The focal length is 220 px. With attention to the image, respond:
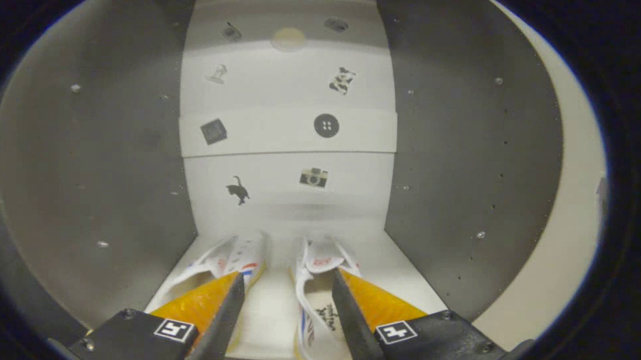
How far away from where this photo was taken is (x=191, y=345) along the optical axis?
0.048m

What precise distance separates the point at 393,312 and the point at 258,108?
328mm

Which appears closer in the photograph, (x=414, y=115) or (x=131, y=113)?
(x=131, y=113)

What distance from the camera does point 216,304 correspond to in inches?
3.41

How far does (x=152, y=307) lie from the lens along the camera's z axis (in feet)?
0.484

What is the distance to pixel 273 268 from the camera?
0.895 ft

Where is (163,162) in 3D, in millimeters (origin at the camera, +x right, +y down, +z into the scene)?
(-212, -33, 240)

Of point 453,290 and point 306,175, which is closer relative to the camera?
point 453,290

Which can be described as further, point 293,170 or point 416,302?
point 293,170

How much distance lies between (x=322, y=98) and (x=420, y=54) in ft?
0.576

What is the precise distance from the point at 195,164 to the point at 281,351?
1.061ft

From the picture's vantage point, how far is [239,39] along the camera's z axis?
0.271 meters

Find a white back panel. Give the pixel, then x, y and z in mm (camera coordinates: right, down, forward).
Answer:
[288,129], at (-47, -90, 323)

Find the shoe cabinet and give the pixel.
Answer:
(96, 169)

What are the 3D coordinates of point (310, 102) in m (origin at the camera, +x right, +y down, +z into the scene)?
(-0.011, -0.138, 0.319)

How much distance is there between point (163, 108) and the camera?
232 millimetres

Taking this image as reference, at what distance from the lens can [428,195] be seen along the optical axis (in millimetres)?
263

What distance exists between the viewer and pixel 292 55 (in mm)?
295

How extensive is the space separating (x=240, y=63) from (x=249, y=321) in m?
0.402
